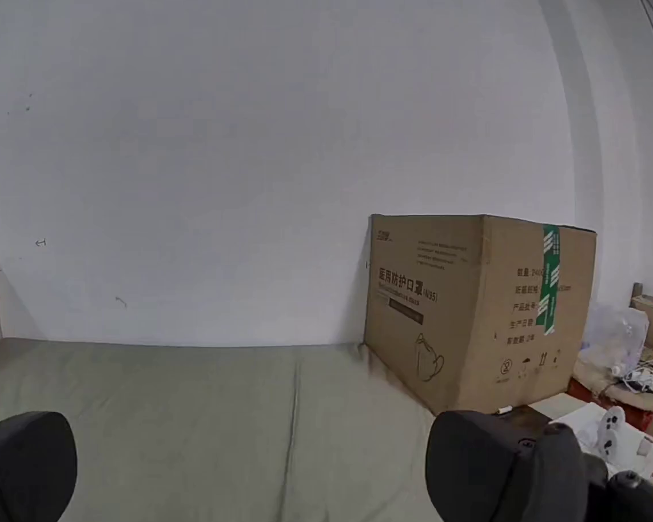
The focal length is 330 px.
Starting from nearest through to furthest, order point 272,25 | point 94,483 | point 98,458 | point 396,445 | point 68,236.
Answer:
point 94,483
point 98,458
point 396,445
point 68,236
point 272,25

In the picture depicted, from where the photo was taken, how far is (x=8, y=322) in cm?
85.0

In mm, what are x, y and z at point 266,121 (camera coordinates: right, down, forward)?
(-197, -504, 1088)

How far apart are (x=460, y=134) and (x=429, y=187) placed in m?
0.310

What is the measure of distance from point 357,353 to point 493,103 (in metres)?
1.314

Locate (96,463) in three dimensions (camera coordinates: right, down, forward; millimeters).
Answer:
(-408, 393, 421)

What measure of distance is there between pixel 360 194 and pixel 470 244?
58.7cm

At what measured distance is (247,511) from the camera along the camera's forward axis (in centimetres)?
41.1

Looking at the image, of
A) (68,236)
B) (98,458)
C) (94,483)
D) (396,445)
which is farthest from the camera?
(68,236)

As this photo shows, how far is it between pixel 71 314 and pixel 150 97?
0.882 metres

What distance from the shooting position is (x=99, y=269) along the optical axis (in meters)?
0.966

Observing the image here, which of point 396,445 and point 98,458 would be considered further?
point 396,445

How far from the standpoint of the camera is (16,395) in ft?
1.718

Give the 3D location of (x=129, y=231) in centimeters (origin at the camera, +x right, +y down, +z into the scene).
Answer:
(-68.4, -10.7, 98.9)

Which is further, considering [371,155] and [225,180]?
[371,155]

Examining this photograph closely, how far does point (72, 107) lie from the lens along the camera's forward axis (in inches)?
33.75

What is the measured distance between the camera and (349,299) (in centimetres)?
126.6

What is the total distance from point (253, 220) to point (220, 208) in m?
0.123

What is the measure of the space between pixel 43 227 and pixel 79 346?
0.480m

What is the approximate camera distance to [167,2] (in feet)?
2.976

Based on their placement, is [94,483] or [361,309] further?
[361,309]

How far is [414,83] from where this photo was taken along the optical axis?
1.229 meters

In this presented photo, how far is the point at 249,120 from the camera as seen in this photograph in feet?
3.508
